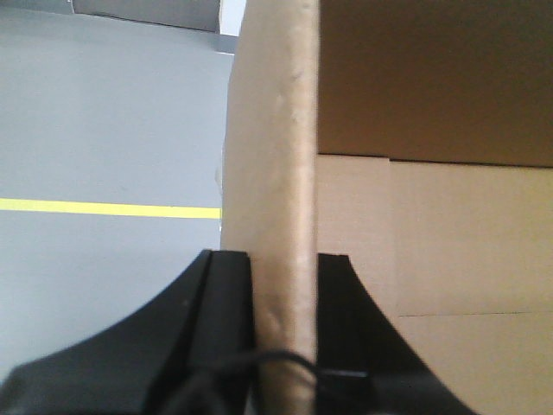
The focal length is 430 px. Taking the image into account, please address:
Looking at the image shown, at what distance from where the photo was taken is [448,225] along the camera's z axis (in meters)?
0.356

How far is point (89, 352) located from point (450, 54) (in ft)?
0.658

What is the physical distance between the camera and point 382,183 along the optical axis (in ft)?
1.149

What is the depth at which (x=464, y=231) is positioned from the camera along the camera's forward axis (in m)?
0.359

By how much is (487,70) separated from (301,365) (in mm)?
201

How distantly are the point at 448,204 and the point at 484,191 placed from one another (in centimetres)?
4.0

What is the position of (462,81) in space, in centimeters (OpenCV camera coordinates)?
(10.7, -5.7, 23.2)

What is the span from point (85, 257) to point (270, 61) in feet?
4.421

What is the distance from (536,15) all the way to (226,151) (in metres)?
0.147

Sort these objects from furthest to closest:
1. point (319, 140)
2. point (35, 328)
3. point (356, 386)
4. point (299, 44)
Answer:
1. point (35, 328)
2. point (319, 140)
3. point (299, 44)
4. point (356, 386)

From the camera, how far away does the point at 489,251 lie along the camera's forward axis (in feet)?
1.181

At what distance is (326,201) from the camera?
1.096 feet

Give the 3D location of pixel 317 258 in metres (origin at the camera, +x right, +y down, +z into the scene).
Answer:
(0.012, 0.016, 0.098)

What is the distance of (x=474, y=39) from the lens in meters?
0.192

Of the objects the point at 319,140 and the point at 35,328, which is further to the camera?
the point at 35,328

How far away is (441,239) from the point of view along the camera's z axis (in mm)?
352

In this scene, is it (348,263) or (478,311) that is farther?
(478,311)

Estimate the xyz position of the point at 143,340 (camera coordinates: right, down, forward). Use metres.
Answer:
(-0.020, 0.025, 0.070)

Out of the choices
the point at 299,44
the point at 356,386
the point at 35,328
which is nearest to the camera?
the point at 356,386

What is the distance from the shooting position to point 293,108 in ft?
0.319

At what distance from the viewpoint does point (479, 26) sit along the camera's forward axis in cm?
18.4

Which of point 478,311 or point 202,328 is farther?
point 478,311

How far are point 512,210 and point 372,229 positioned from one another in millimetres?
137
